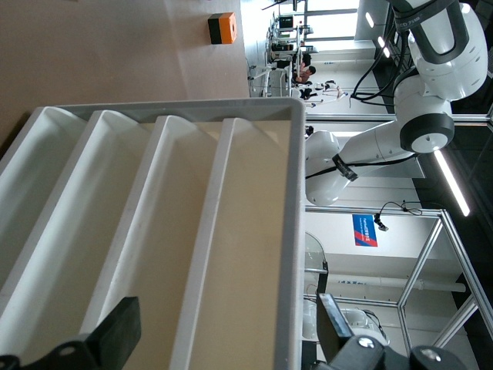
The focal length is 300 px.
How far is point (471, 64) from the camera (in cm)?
45.4
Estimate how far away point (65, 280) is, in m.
0.26
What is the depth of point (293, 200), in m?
0.23
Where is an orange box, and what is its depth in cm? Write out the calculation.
Pixel: (223, 32)
Opposite edges: (209, 29), (235, 27)
Span in the image = sqrt((235 - 209)^2 + (29 - 27)^2) = 26 px
True span ≈ 8.0 cm
Distance = focal length * true span / span in the image = 300 * 8.0 / 26 = 92.3 cm
